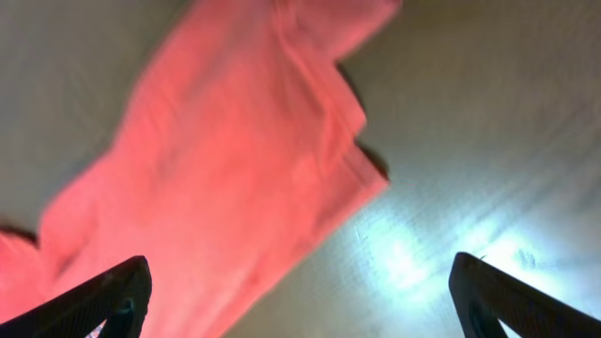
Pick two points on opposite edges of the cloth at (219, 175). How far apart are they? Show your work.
Real size ≈ 19.4 cm
Edge pixels: (129, 105), (313, 248)
Apparent size = √((313 − 129)² + (248 − 105)²) = 233 px
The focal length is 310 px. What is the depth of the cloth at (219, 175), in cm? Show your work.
Depth = focal length × real size ÷ apparent size = 310 × 19.4 ÷ 233 = 25.8 cm
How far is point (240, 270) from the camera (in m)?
0.28
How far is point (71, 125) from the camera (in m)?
0.27
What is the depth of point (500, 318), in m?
0.07
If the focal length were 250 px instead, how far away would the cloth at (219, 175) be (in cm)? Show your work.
Depth = focal length × real size ÷ apparent size = 250 × 19.4 ÷ 233 = 20.8 cm
